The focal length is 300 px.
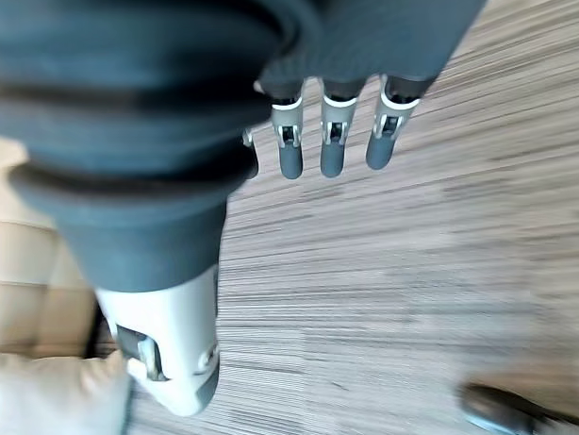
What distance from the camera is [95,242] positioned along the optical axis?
54 millimetres

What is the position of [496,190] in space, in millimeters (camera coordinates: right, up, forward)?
(394, 51, 593)

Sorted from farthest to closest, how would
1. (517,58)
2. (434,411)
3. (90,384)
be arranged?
(90,384) → (517,58) → (434,411)

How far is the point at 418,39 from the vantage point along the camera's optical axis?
0.064 meters

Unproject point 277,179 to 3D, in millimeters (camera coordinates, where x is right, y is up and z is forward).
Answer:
(-34, 106, 853)

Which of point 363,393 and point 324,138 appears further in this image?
point 363,393

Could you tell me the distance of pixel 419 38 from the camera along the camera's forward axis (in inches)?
2.51

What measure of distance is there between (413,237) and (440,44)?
620mm

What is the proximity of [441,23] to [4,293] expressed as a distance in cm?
117.6

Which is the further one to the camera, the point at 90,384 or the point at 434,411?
the point at 90,384

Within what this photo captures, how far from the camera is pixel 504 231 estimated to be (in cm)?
56.9

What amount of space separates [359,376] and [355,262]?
0.237 metres

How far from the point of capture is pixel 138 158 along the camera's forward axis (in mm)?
45

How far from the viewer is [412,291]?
61.2 centimetres

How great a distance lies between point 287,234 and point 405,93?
2.262 ft

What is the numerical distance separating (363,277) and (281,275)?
0.684 feet

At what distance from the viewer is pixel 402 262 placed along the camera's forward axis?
0.635m

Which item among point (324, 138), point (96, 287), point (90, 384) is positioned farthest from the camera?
point (90, 384)

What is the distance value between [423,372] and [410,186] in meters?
0.376

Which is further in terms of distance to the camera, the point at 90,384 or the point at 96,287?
the point at 90,384

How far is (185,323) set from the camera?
0.069 meters

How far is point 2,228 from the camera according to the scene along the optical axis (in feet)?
2.821

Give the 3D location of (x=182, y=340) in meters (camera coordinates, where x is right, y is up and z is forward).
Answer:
(-0.027, -0.031, 0.072)
